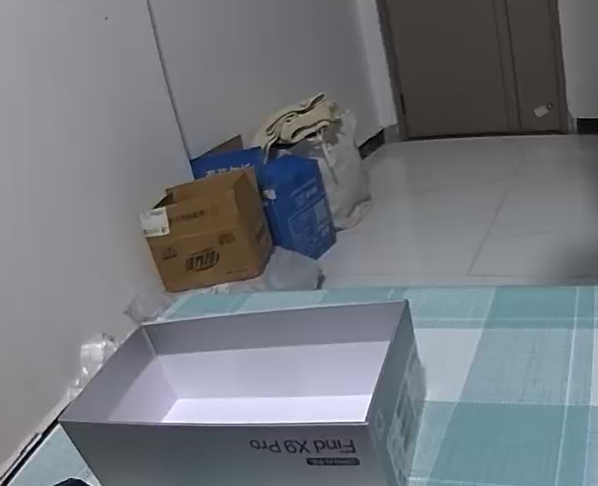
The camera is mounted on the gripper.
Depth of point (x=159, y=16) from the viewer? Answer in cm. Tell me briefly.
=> In camera coordinates, point (x=159, y=16) has a depth of 138 cm.
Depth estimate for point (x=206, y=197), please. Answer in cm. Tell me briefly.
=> Point (x=206, y=197) lies at roughly 120 cm from the camera.
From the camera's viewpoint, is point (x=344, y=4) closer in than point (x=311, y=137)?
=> no
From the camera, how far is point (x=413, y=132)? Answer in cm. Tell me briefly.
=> Relative to the camera, point (x=413, y=132) sits at a depth of 263 cm.
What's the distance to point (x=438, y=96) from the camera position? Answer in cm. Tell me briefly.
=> The depth of point (x=438, y=96) is 249 cm.
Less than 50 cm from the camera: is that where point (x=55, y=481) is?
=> yes
